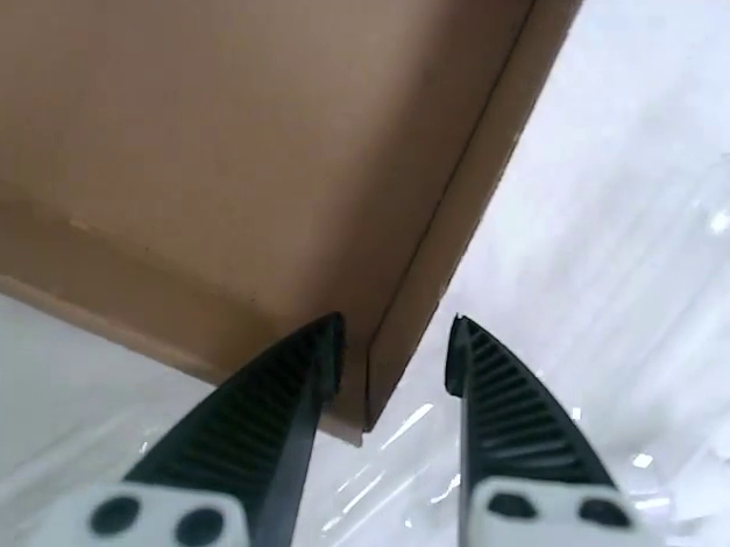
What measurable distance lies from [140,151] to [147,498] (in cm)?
12.5

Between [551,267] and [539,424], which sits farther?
[551,267]

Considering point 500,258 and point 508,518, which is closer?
point 508,518

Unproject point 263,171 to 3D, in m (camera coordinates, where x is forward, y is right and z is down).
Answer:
(0.173, -0.033, -0.033)

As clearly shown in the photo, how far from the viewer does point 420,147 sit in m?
0.18

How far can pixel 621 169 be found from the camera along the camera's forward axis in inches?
7.31

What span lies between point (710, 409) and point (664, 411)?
0.02 metres

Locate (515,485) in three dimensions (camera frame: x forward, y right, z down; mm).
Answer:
(81, 23, 33)

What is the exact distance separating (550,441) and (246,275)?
11.6 cm

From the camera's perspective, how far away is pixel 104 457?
0.18 m

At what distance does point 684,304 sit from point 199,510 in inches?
7.17

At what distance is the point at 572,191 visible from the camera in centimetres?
18.6

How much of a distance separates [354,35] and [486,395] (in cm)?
12.9

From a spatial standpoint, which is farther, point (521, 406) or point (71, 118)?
point (71, 118)

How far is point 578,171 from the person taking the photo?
7.29 inches

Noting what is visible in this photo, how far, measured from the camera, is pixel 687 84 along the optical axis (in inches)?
7.20

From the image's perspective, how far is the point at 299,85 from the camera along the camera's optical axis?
0.18 meters

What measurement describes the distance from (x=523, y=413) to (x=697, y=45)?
0.16 meters

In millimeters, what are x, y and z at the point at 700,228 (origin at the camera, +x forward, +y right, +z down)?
(189, 122, -16)

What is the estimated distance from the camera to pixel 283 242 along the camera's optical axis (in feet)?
0.58

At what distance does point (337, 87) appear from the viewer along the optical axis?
17.8 centimetres
